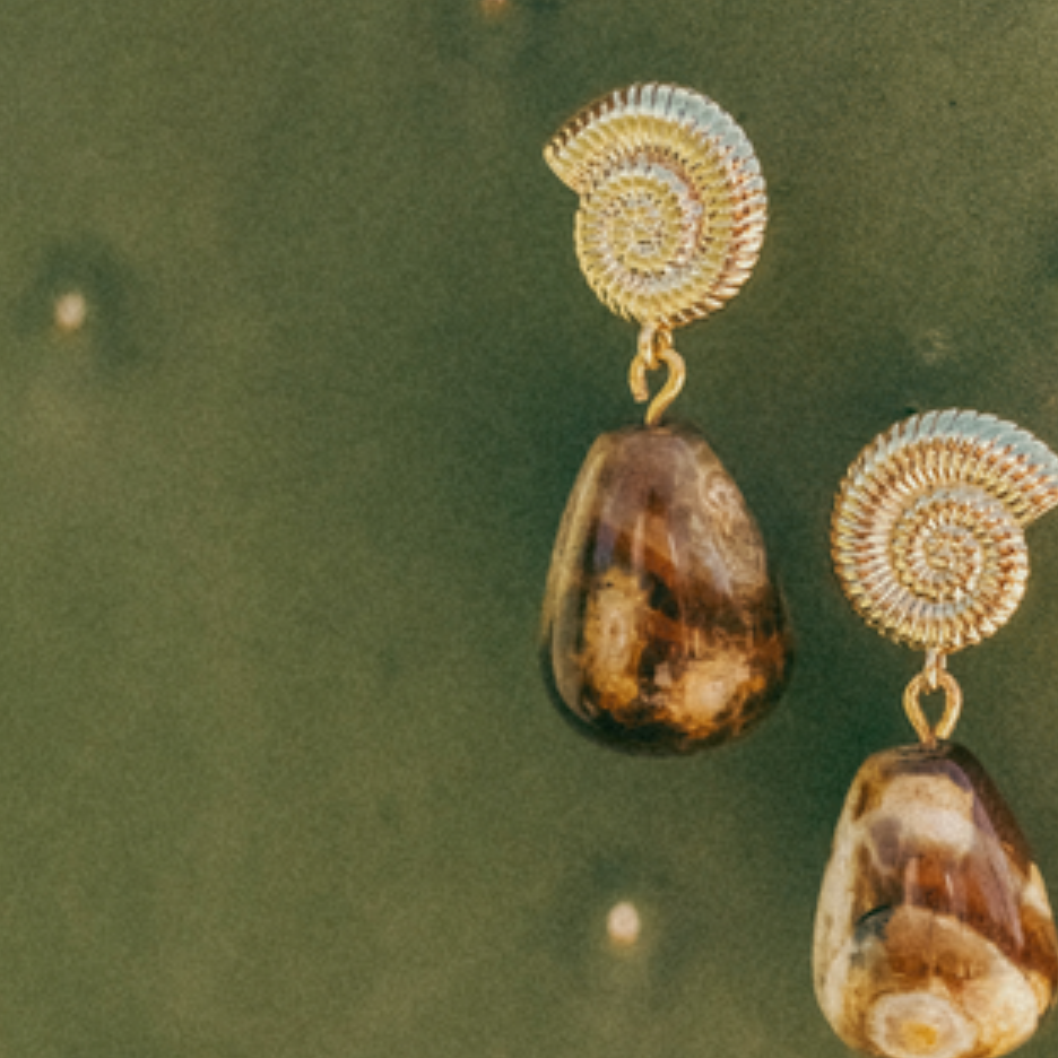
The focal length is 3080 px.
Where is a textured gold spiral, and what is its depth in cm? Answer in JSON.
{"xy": [944, 527], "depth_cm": 18.4}
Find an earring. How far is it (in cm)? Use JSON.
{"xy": [656, 479], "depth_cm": 18.5}
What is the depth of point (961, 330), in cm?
19.0
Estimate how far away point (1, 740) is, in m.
0.203
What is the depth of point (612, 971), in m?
0.196
